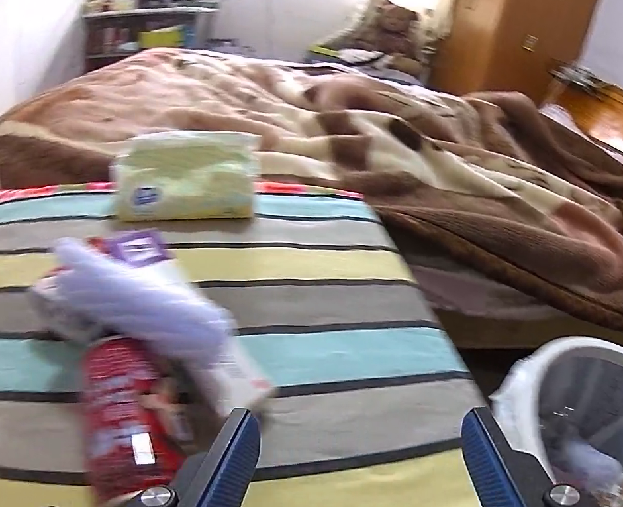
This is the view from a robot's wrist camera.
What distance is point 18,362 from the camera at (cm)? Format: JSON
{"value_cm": 20.9}
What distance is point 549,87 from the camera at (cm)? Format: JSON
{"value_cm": 174.1}
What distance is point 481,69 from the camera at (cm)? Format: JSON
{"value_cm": 180.0}
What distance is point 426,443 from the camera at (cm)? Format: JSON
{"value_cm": 20.9}
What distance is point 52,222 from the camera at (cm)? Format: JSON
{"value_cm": 34.1}
